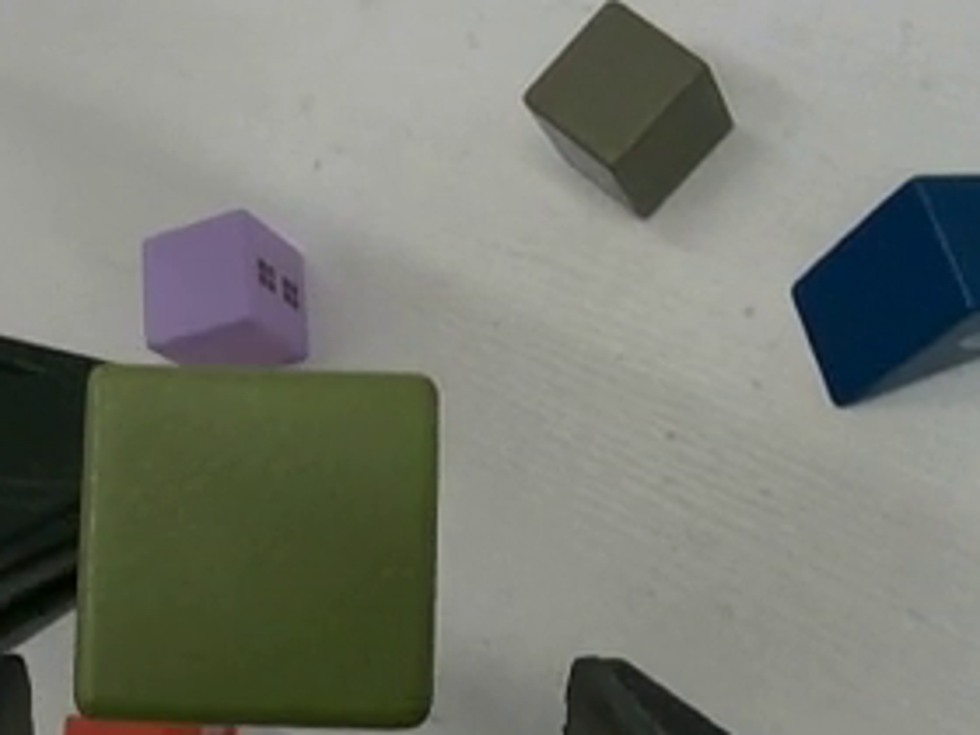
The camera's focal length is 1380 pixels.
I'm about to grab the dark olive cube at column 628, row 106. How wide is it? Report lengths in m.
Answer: 0.039 meters.
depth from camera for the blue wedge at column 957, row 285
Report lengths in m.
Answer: 0.250 meters.
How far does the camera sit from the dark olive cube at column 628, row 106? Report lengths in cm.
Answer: 28.8 centimeters.
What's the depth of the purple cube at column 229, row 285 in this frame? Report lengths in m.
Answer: 0.324 meters.
